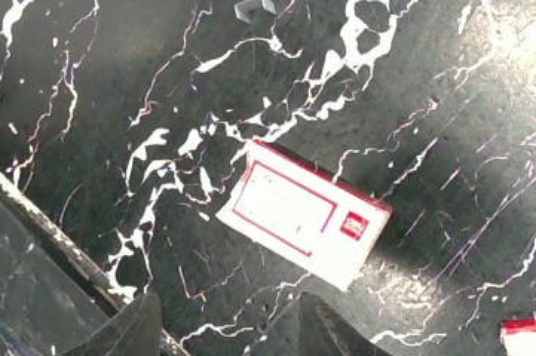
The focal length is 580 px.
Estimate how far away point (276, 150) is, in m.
0.259
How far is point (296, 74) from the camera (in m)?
0.255
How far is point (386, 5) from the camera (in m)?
0.236
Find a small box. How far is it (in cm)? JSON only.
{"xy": [287, 206], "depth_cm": 25.4}
